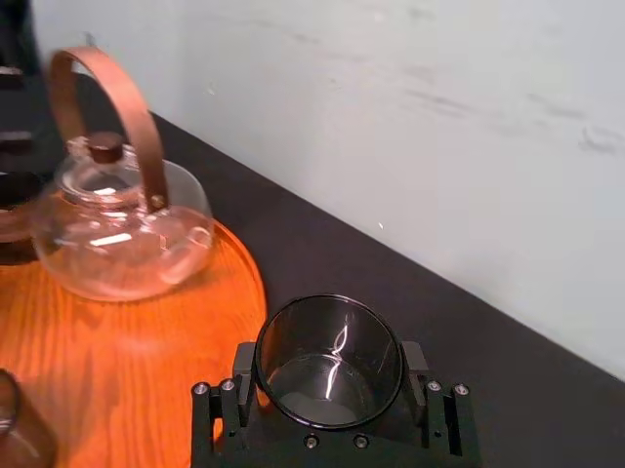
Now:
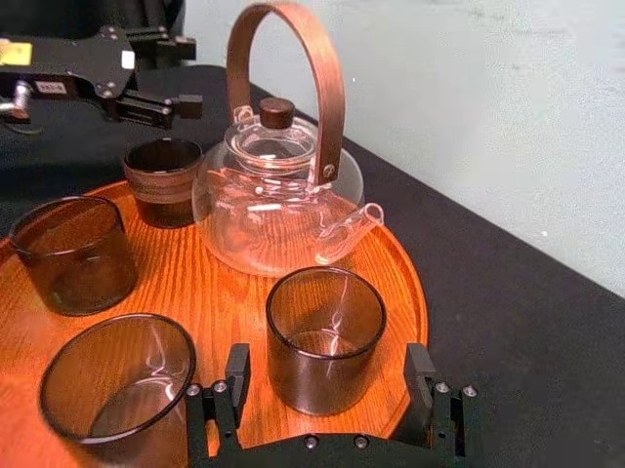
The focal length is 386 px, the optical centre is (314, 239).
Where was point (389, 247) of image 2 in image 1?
[241, 255]
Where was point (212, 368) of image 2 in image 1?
[64, 400]
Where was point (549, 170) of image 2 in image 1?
[374, 172]
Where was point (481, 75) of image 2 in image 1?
[312, 91]
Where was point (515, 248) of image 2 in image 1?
[357, 241]
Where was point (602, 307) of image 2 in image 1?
[420, 285]
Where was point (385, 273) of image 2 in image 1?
[238, 281]
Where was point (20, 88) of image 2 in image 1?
out of view
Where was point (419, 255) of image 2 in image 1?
[272, 259]
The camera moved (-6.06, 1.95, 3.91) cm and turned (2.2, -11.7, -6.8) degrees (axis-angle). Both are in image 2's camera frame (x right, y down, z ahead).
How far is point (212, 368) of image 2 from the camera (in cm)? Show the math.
In image 1: (64, 400)
Lens distortion: small
Corrected for the turn = (64, 400) rotated by (-2.2, 11.7, 6.8) degrees = (145, 376)
Parallax in x = 145 - 212 = -67 px
Pixels from centre = 145 - 314 = -169 px
Depth = (focal length * move right - pixels from centre * move ahead) / parallax = (386 * (-6.06) - (-169) * 3.91) / (-67) = (-2339.16 - (-660.79)) / (-67) = -1678.37 / (-67) = 25.1 cm
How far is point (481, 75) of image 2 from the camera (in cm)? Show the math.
In image 1: (312, 91)
Lens distortion: small
Corrected for the turn = (312, 91) rotated by (-2.2, 11.7, 6.8) degrees = (408, 110)
Parallax in x = 408 - 481 = -73 px
Pixels from centre = 408 - 314 = 94 px
Depth = (focal length * move right - pixels from centre * move ahead) / parallax = (386 * (-6.06) - 94 * 3.91) / (-73) = (-2339.16 - 367.54) / (-73) = -2706.7 / (-73) = 37.1 cm
